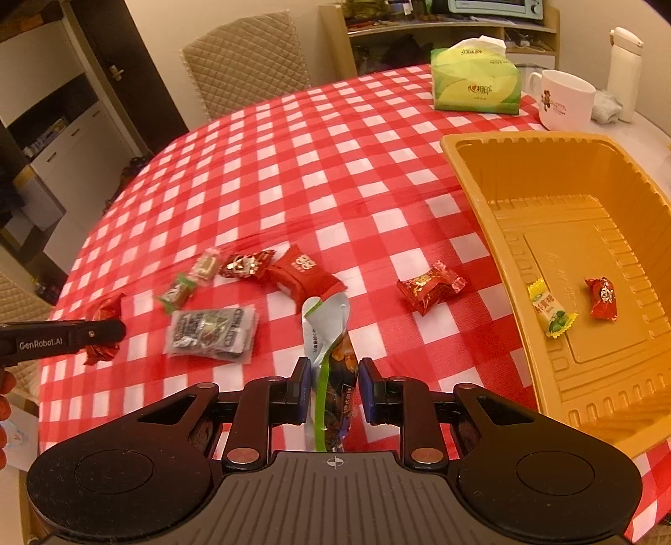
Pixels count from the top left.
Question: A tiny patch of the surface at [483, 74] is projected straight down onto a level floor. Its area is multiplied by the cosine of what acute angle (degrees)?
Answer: 56

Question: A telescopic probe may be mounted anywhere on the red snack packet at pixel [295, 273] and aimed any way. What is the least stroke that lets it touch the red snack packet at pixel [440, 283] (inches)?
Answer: 1.7

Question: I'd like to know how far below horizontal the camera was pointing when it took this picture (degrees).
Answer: 50

